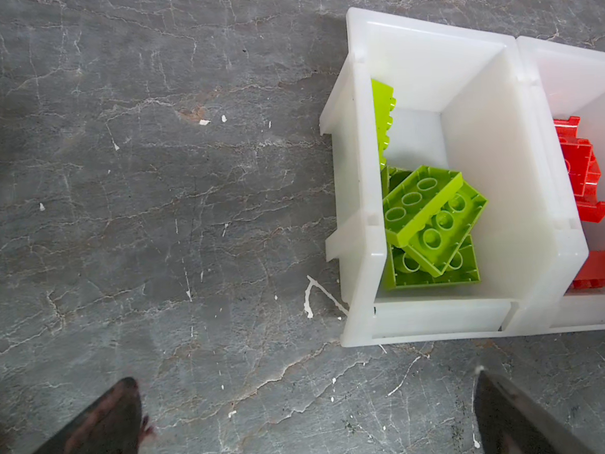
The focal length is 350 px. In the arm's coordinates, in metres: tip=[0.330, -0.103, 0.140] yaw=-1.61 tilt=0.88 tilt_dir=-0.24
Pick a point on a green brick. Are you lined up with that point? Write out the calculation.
Green brick: pixel (433, 244)
Spot straight below the gripper: (264, 381)
Gap right in the image ~ 0.101 m
Gap up in the image ~ 0.074 m
Image right, in the arm's axes = (cos(yaw), sin(yaw)) = (cos(-1.61), sin(-1.61)) = (-0.039, -0.999)
Image up, in the arm's axes = (-sin(yaw), cos(yaw)) = (0.999, -0.039)
Move = gap right * image right + gap up * image up = 0.101 * (-0.039, -0.999) + 0.074 * (0.999, -0.039) = (0.070, -0.104) m
Goal = tip + move = (0.330, -0.103) + (0.070, -0.104) = (0.400, -0.207) m
Distance to move = sqrt(0.070**2 + (-0.104)**2) = 0.125 m
Lined up (within 0.02 m)? 0.125 >= 0.02, so no
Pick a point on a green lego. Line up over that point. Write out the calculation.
Green lego: pixel (412, 201)
Spot straight below the gripper: (264, 381)
Gap right in the image ~ 0.087 m
Gap up in the image ~ 0.099 m
Image right, in the arm's axes = (cos(yaw), sin(yaw)) = (cos(-1.61), sin(-1.61)) = (-0.039, -0.999)
Image up, in the arm's axes = (-sin(yaw), cos(yaw)) = (0.999, -0.039)
Move = gap right * image right + gap up * image up = 0.087 * (-0.039, -0.999) + 0.099 * (0.999, -0.039) = (0.096, -0.091) m
Goal = tip + move = (0.330, -0.103) + (0.096, -0.091) = (0.426, -0.194) m
Distance to move = sqrt(0.096**2 + (-0.091)**2) = 0.132 m
Lined up already (within 0.02 m)? 0.132 >= 0.02, so no
